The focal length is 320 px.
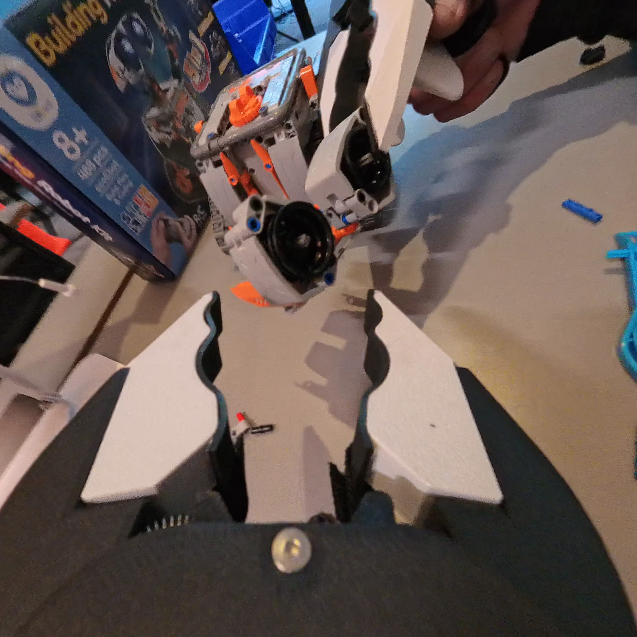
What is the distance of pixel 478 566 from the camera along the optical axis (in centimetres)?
4.8

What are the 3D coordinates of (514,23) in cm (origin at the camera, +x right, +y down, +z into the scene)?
(12.2, -18.6, 21.8)

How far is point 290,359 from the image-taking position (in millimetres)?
252

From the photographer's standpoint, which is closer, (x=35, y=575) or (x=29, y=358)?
(x=35, y=575)

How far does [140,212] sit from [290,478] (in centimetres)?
29.5

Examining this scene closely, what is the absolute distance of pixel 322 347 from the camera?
24.7 centimetres

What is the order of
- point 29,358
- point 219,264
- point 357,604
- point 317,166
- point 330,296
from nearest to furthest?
point 357,604, point 317,166, point 330,296, point 219,264, point 29,358

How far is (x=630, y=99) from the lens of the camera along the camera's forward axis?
0.836 feet

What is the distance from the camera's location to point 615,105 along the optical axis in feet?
0.84

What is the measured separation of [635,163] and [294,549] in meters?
0.30

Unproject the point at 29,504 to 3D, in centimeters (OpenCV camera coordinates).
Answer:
(-5.2, 3.4, 5.4)

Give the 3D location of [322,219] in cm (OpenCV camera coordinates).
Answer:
(0.1, -4.3, 14.1)

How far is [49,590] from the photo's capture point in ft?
0.14

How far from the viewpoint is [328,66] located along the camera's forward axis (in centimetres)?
21.1

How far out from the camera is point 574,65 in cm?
29.5

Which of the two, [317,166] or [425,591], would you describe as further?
[317,166]

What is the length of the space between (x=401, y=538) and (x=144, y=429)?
0.06 m

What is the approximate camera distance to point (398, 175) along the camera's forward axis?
0.31 meters

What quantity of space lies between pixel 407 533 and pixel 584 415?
6.50 inches

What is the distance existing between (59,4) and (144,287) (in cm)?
25.7

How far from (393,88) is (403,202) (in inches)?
5.66

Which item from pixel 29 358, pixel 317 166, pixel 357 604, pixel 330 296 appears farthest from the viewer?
pixel 29 358
